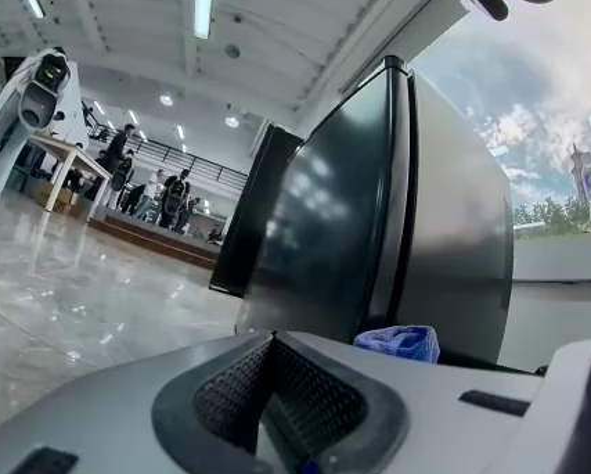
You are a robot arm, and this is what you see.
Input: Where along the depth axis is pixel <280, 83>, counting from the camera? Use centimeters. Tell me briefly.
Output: 287 cm.
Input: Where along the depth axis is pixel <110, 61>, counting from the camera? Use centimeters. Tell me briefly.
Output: 217 cm.
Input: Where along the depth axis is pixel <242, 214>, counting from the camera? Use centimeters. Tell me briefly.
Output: 114 cm.
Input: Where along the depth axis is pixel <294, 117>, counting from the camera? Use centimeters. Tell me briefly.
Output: 343 cm.
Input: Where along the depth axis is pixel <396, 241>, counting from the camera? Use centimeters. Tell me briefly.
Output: 18 cm.
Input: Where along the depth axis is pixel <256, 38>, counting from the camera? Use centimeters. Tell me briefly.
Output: 210 cm.
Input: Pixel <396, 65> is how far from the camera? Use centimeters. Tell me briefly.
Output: Somewhere near 21 cm.
